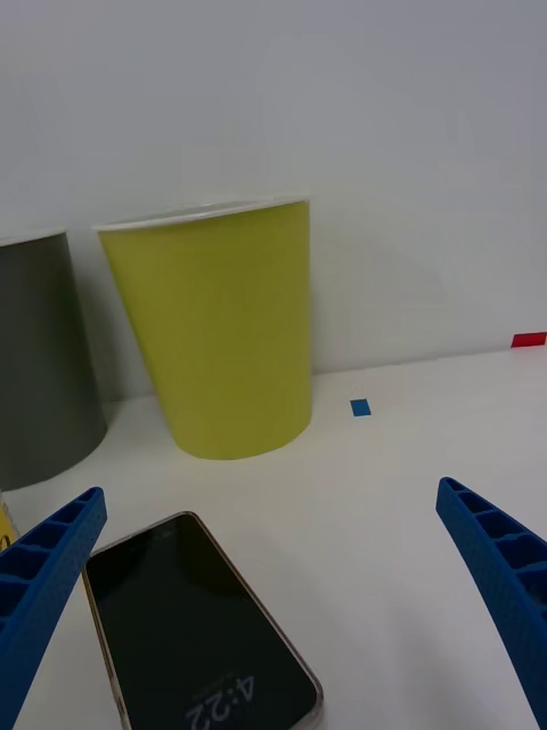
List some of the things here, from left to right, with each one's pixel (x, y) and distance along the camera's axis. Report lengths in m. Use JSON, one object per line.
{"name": "dark gray paper cup", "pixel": [51, 418], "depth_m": 0.431}
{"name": "black smartphone", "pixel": [187, 643], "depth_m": 0.223}
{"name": "yellow-green paper cup", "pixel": [215, 298], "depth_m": 0.361}

